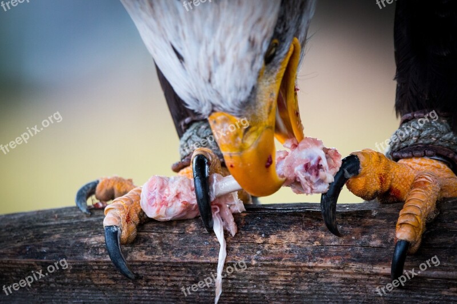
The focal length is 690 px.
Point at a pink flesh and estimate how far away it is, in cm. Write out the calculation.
Location: (289, 166)
Edge pixels: (149, 216), (339, 159)
Span in pixels = sqrt((339 - 149)**2 + (216 - 159)**2) = 198 px
True span ~ 10.0 cm
Distance = focal length * true span / span in pixels = 690 * 10.0 / 198 = 34.8 cm
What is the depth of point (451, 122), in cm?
42.4
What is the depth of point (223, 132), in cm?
30.2
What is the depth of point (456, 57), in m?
0.397
